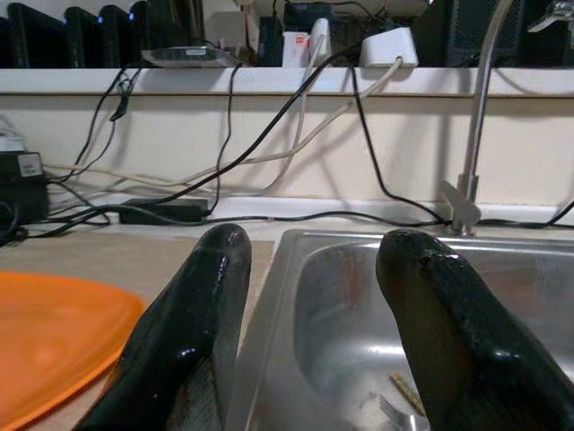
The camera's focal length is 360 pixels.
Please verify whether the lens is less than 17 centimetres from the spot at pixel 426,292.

Yes

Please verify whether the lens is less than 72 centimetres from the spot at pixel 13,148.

Yes

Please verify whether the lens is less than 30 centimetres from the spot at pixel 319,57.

No

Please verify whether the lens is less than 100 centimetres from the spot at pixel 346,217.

Yes

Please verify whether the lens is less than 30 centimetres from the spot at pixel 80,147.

No

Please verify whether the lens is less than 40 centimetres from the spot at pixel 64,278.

Yes

